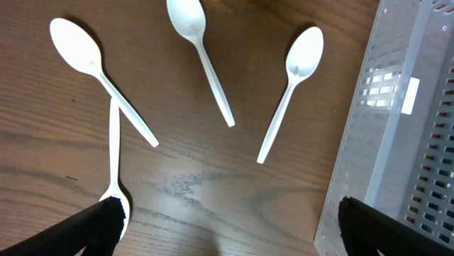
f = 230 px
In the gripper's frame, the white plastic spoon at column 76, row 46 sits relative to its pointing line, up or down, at 0.04m up.
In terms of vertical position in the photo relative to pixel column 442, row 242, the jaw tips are further up.
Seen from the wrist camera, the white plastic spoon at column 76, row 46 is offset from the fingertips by 0.17m to the left.
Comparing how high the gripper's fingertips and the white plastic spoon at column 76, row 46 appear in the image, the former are lower.
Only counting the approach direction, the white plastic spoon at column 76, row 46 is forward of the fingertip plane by 0.19m.
